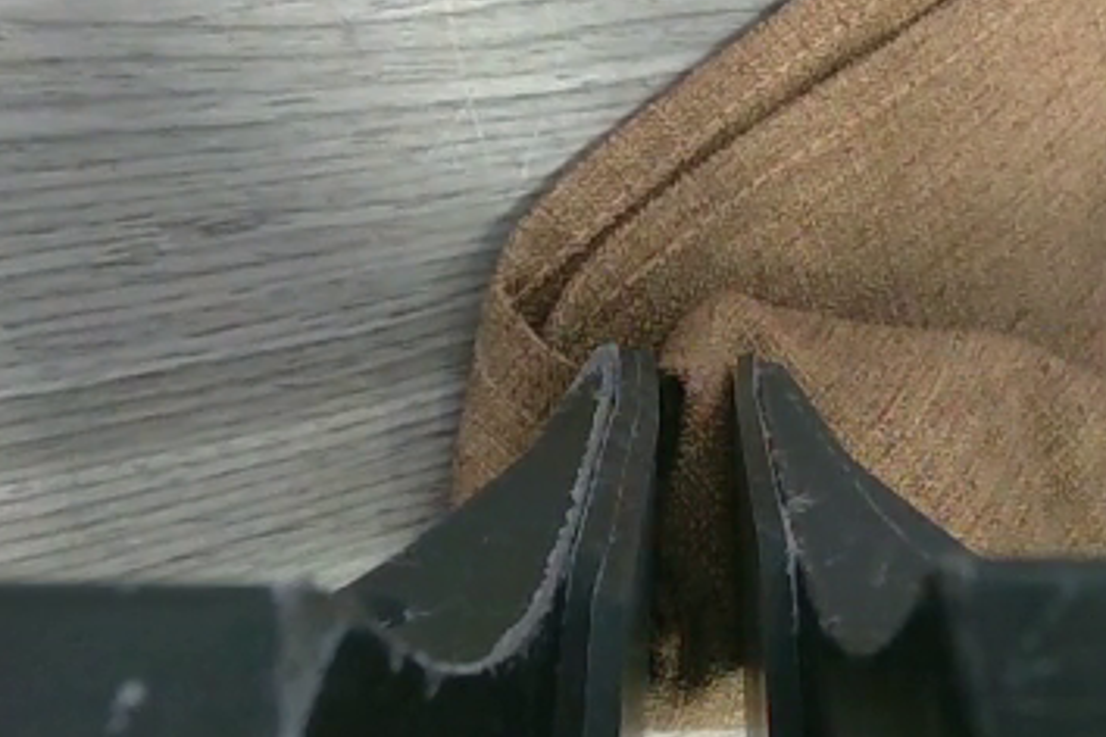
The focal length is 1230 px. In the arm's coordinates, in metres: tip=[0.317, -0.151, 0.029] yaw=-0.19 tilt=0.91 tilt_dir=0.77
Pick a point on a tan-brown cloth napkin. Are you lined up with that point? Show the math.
Tan-brown cloth napkin: pixel (1016, 185)
Going straight down, the gripper lands at: (613, 350)
Gap right in the image ≈ 0.078 m
Gap up in the image ≈ 0.016 m
Image right, in the arm's axes = (cos(yaw), sin(yaw)) = (cos(-0.19), sin(-0.19)) = (0.982, -0.189)
Image up, in the arm's axes = (-sin(yaw), cos(yaw)) = (0.189, 0.982)
Move = gap right × image right + gap up × image up = 0.078 × (0.982, -0.189) + 0.016 × (0.189, 0.982) = (0.080, 0.001) m
New position = tip + move = (0.317, -0.151) + (0.080, 0.001) = (0.397, -0.150) m
Distance to move = √(0.080² + 0.001²) = 0.080 m
Lined up (within 0.02 m)? 0.080 ≥ 0.02, so no
